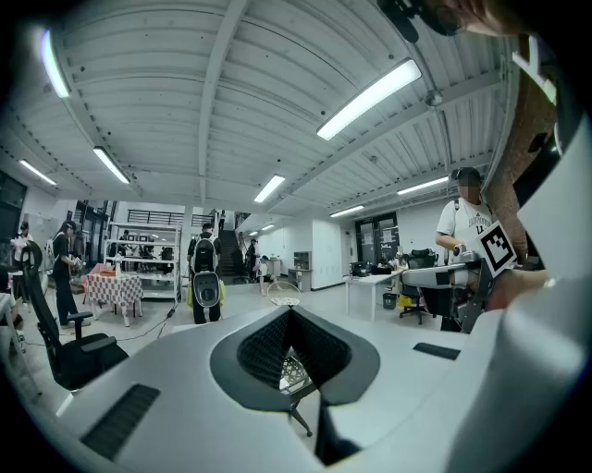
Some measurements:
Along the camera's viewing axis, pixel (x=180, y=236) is 3.270 meters out.
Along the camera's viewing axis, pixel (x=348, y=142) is 1.899 meters out.
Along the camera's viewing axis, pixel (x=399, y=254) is 3.164 meters out.
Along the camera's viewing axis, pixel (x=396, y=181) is 2.944 meters out.
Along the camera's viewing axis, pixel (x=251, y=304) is 3.089 meters out.
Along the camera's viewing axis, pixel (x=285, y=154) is 2.216 meters out.
